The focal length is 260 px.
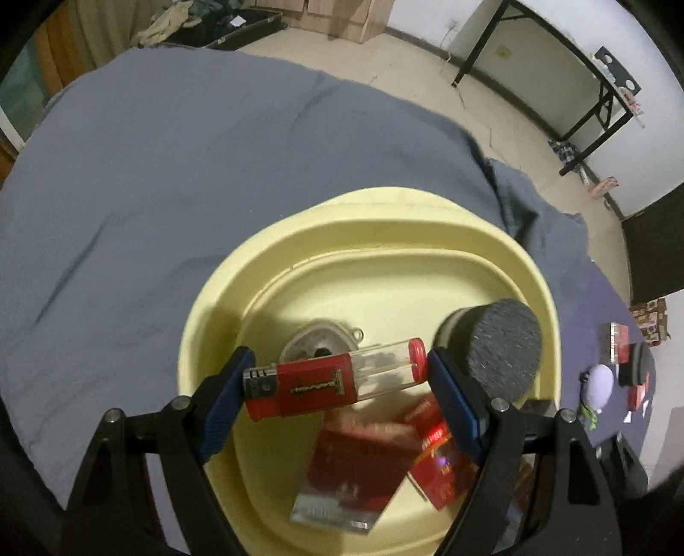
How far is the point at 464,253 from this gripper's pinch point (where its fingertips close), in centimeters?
9.3

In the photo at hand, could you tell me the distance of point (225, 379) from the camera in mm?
81

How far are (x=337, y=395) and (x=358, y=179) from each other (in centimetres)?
13.1

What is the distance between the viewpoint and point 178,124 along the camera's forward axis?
15.1 cm

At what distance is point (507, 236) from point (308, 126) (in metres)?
0.155

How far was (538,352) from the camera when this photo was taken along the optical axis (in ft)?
0.361

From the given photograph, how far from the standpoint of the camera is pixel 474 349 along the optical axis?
106 millimetres

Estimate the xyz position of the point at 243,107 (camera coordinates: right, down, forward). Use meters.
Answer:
(-0.074, -0.135, 0.164)

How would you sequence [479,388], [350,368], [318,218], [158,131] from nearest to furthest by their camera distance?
[479,388] → [350,368] → [318,218] → [158,131]

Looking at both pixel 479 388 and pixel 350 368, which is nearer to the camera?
pixel 479 388

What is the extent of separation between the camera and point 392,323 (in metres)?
0.147

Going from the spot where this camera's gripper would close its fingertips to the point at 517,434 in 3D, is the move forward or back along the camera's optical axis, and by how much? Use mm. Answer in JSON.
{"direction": "back", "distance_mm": 79}

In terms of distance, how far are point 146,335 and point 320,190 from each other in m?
0.140

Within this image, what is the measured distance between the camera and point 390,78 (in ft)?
2.944

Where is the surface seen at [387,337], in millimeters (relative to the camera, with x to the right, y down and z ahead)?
(28, 32, 145)

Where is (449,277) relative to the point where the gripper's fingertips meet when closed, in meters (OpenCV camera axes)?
(0.069, -0.036, 0.023)

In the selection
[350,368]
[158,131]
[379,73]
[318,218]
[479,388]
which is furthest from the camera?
[379,73]

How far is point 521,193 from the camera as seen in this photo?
174 millimetres

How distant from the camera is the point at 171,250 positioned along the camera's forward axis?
0.135 metres

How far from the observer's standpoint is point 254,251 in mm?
112

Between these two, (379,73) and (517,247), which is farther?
(379,73)

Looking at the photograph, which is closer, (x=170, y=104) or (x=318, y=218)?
(x=318, y=218)

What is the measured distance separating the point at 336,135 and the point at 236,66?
0.450ft

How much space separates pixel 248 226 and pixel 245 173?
0.038 meters

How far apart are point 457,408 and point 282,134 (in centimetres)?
18.8

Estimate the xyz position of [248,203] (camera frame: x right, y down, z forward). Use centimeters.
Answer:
(-5.5, -4.7, 15.0)

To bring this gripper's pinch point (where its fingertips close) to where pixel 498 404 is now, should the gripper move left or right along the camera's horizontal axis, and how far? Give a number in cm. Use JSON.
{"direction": "right", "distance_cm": 5.1}
